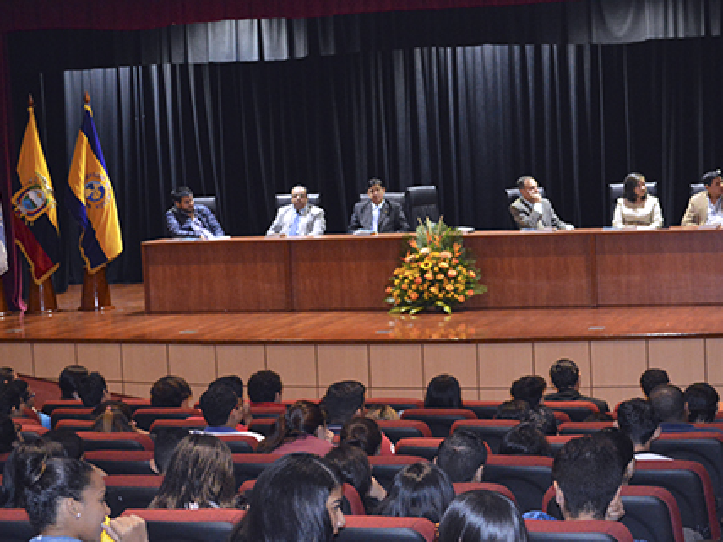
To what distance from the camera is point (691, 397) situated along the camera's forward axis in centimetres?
423

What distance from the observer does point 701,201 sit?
9.25m

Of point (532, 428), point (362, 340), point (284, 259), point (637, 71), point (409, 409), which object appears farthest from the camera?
point (637, 71)

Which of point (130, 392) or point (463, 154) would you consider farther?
point (463, 154)

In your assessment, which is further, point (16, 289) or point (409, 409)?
point (16, 289)

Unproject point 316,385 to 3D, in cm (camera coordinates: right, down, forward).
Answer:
(-30, 77, 745)

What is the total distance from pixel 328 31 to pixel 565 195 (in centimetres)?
315

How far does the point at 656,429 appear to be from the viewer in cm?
367

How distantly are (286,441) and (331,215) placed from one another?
8.94 m

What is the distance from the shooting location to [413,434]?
420 cm

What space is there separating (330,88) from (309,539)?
34.6 feet

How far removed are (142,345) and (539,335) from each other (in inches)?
110

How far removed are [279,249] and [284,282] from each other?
0.29 metres

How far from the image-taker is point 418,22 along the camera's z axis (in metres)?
10.9

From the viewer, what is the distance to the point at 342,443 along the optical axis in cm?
352

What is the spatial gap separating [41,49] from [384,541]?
9771 mm

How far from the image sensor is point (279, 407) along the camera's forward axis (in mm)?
5200

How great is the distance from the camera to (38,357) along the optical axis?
821 cm

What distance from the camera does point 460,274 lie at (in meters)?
8.69

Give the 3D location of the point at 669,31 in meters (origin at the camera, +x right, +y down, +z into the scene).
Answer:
(2.80, -2.18, 9.87)

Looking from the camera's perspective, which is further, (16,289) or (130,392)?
(16,289)

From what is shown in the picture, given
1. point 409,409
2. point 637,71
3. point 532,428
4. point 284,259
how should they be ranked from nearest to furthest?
point 532,428, point 409,409, point 284,259, point 637,71

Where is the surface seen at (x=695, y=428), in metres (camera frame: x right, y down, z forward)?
(1.21, 0.57, 3.93)
